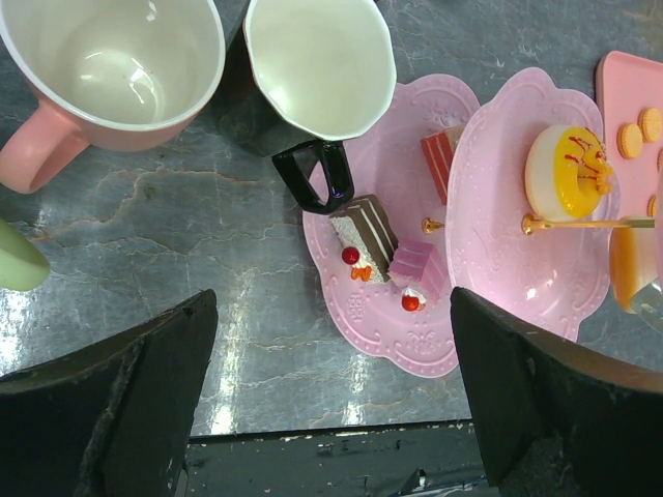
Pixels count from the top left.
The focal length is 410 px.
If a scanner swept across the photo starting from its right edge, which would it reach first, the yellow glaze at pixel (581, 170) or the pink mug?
The yellow glaze.
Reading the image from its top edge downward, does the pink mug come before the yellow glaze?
Yes.
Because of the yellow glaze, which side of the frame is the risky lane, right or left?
Right.
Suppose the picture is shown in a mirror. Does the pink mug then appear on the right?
Yes.
